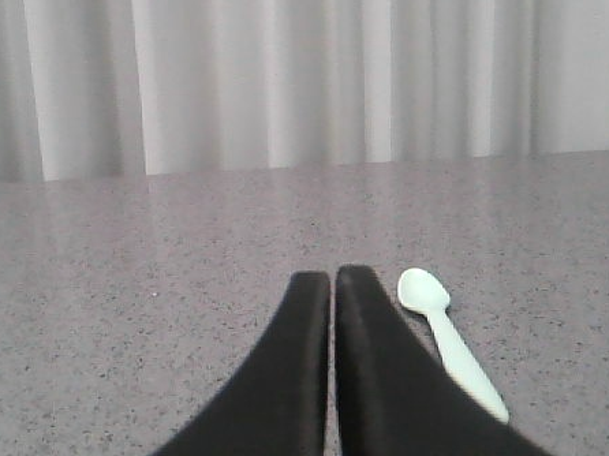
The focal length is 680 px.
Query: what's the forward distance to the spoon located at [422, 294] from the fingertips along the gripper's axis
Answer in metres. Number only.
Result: 0.268
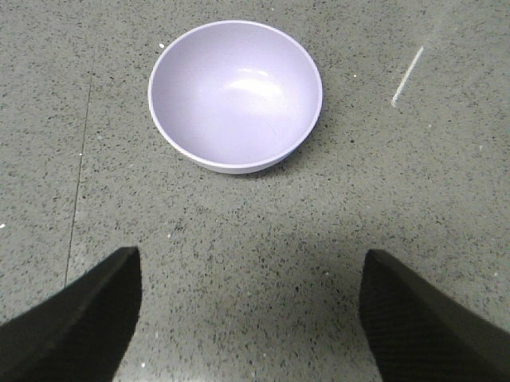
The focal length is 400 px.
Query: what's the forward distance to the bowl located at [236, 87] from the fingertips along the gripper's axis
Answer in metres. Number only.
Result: 0.259
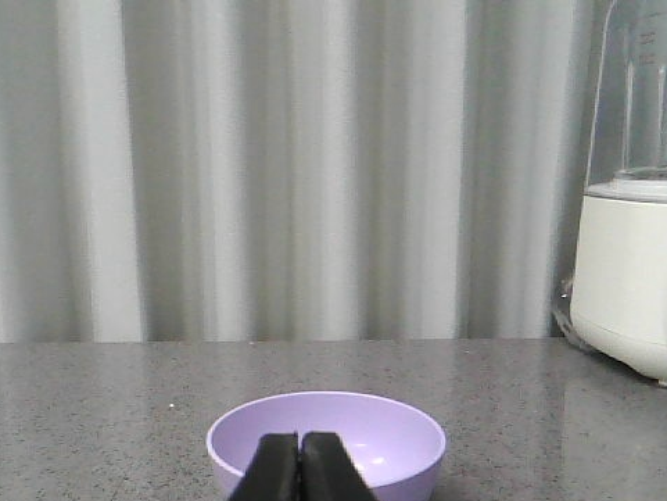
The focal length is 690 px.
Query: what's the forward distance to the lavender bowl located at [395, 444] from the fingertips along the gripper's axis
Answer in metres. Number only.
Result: 0.263
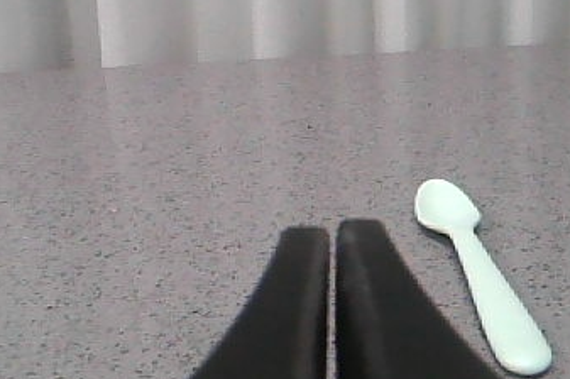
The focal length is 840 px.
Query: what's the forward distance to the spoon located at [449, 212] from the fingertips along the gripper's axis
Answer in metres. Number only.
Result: 0.272
